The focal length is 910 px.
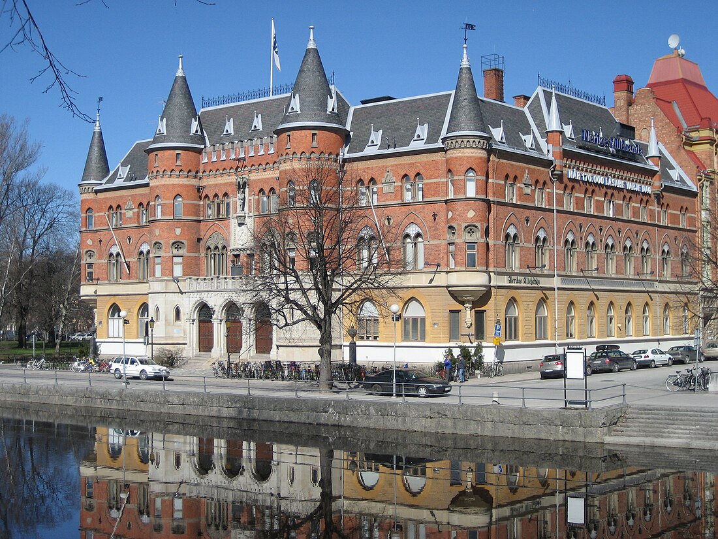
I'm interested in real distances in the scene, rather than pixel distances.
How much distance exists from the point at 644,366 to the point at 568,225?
404 inches

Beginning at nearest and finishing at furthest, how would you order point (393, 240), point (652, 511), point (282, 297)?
point (652, 511) < point (282, 297) < point (393, 240)

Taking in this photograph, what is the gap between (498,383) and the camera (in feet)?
154

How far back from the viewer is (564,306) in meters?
58.5

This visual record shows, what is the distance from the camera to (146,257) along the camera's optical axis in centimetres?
6594

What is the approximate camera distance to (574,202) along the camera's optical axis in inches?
2362

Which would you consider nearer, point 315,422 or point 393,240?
point 315,422

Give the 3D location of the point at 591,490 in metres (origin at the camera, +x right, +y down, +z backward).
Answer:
(6.68, 6.37, -26.22)

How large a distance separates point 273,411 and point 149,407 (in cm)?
726

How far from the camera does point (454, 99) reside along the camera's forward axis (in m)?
52.9

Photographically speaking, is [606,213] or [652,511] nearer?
[652,511]

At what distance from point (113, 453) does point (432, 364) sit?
22488 millimetres

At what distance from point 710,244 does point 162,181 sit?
43964mm

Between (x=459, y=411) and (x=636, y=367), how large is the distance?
2591 cm

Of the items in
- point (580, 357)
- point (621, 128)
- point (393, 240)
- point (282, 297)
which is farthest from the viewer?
point (621, 128)

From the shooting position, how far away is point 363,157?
56.2m

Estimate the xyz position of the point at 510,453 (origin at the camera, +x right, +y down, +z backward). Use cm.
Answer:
(532, 646, -3195)

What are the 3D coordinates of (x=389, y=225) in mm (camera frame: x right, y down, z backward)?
(1846, -2660, -55406)

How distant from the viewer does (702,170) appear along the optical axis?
72.6 m

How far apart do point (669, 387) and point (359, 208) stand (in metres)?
20.1

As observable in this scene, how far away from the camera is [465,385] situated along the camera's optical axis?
143 ft

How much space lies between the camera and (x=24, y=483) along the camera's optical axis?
30.1 meters

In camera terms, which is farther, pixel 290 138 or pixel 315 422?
pixel 290 138
